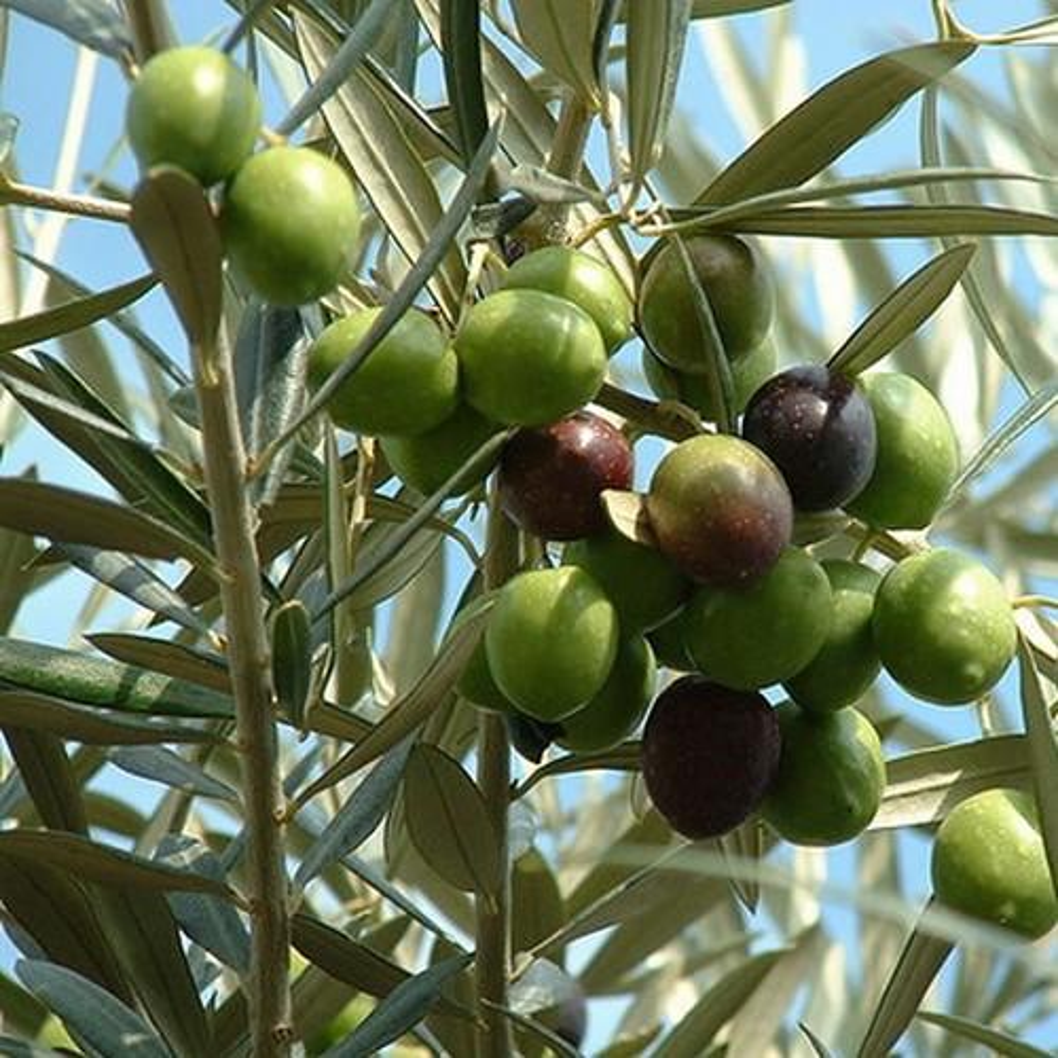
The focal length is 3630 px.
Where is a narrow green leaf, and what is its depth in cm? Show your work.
Pixel: (384, 168)
Opposite edges: (299, 15), (455, 316)
Size in the image = sqrt((455 - 299)**2 + (316 - 15)**2) = 339 px
Physical size ~ 4.9 cm
Depth = focal length * physical size / size in the image = 3630 * 4.9 / 339 = 52.5 cm
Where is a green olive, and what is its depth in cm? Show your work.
Pixel: (290, 223)
Opposite edges: (288, 147), (293, 303)
Size in the image = sqrt((293 - 288)**2 + (303 - 147)**2) = 156 px
Physical size ~ 1.9 cm
Depth = focal length * physical size / size in the image = 3630 * 1.9 / 156 = 44.2 cm
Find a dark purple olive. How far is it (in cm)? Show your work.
Pixel: (709, 756)
Opposite edges: (699, 838), (716, 684)
Size in the image = sqrt((716 - 699)**2 + (838 - 684)**2) = 155 px
Physical size ~ 2.2 cm
Depth = focal length * physical size / size in the image = 3630 * 2.2 / 155 = 51.5 cm
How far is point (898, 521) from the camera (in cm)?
54.0
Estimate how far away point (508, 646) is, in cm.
50.1
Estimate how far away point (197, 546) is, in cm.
48.5
